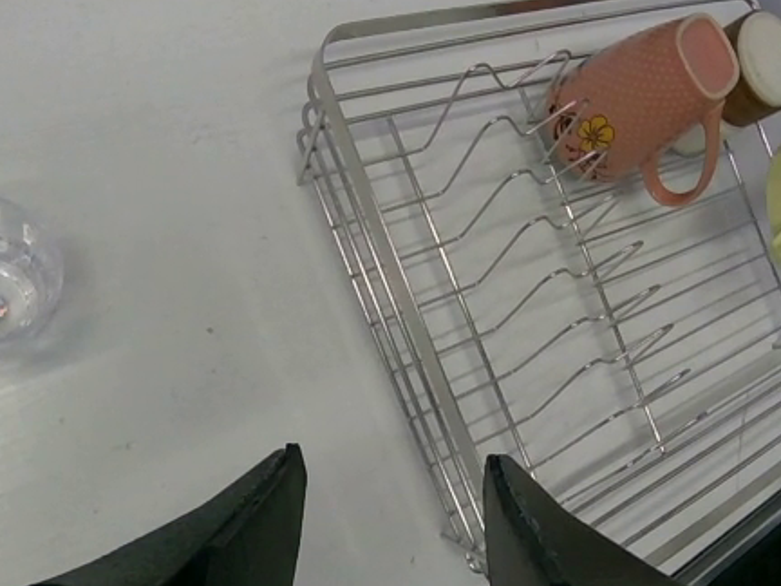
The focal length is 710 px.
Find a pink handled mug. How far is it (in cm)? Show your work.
Position in the image: (658, 84)
Opposite edges: (560, 78), (720, 118)
Span in the image = √((720 - 560)² + (118 - 78)²) = 165 px
Physical span ≈ 10.6 cm
Distance from the camera = focal length · physical span / span in the image = 710 · 10.6 / 165 = 45.6 cm
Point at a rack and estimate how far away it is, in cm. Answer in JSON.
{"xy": [731, 360], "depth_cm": 58.0}
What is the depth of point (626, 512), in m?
0.509
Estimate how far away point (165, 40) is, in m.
0.403
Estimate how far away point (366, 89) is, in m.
0.458
